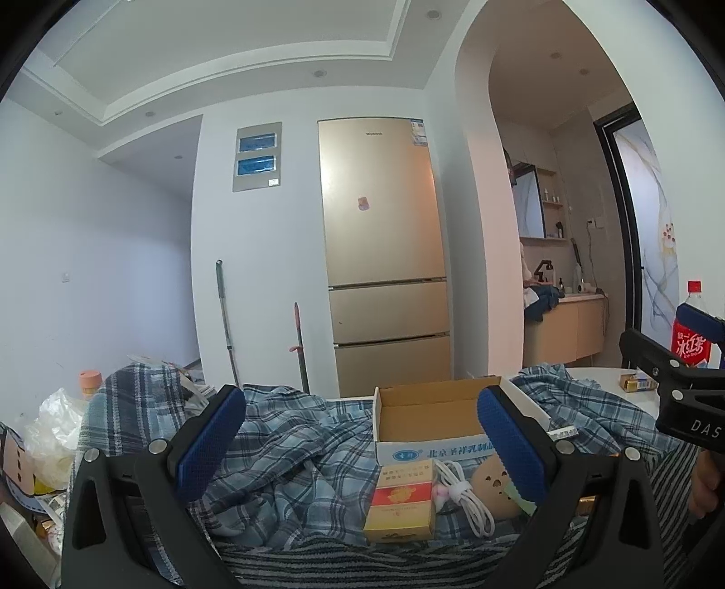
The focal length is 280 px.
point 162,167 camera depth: 218cm.
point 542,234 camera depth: 176cm.
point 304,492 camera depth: 26cm.
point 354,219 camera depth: 116cm.
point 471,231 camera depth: 142cm.
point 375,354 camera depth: 120cm.
